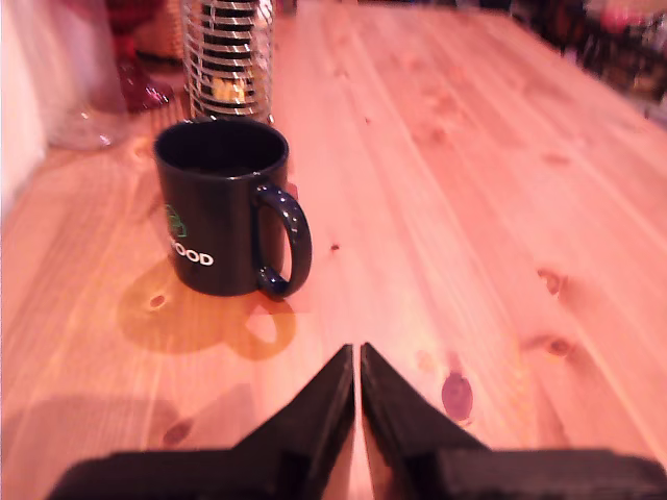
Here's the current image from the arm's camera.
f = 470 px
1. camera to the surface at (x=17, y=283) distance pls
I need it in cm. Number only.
31.9
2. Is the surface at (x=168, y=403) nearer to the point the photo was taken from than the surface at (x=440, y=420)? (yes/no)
No
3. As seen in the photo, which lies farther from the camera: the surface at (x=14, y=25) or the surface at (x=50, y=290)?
surface at (x=14, y=25)
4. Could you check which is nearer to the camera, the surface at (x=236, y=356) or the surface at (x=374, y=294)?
surface at (x=236, y=356)
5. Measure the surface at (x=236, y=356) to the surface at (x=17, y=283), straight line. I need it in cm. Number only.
16.2
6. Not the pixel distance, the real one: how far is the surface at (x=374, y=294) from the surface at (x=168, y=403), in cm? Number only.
15.7
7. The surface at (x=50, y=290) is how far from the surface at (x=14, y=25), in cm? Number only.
24.7
